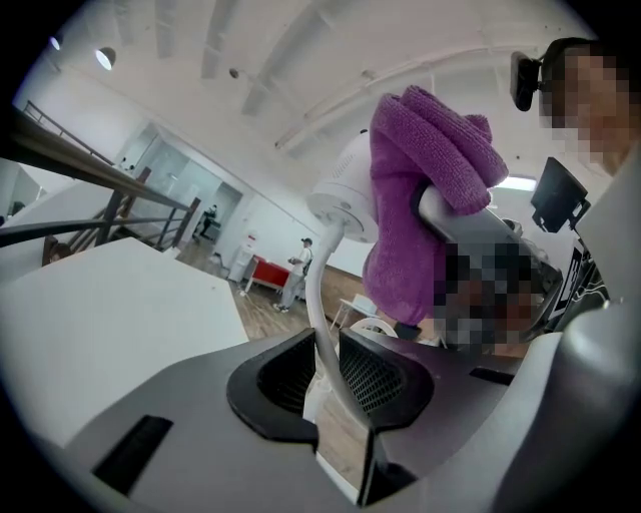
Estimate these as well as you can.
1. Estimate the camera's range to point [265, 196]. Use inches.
147.3 in
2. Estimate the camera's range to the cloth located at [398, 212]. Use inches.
4.0 in
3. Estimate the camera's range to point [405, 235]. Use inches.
4.1 in
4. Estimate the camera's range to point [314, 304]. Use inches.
4.0 in
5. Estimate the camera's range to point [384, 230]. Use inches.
4.3 in
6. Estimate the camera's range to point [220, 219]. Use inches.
196.6 in
